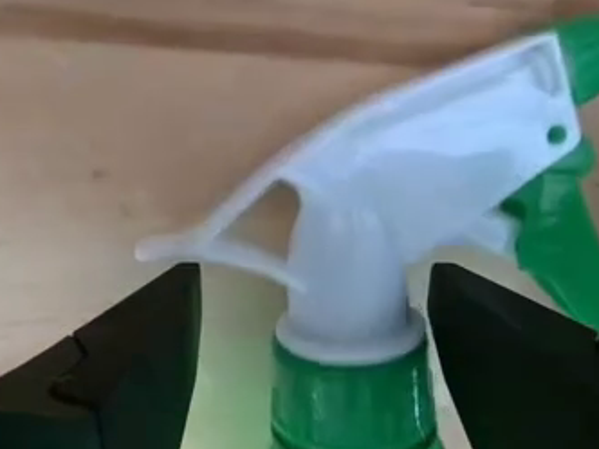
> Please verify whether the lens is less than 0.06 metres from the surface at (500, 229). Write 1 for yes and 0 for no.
0
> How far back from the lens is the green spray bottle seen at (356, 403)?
0.099 metres
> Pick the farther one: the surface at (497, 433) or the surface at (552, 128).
The surface at (552, 128)
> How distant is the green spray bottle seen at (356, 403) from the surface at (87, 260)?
0.056 metres
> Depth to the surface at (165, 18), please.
0.091 metres
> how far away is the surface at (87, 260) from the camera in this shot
0.109 metres
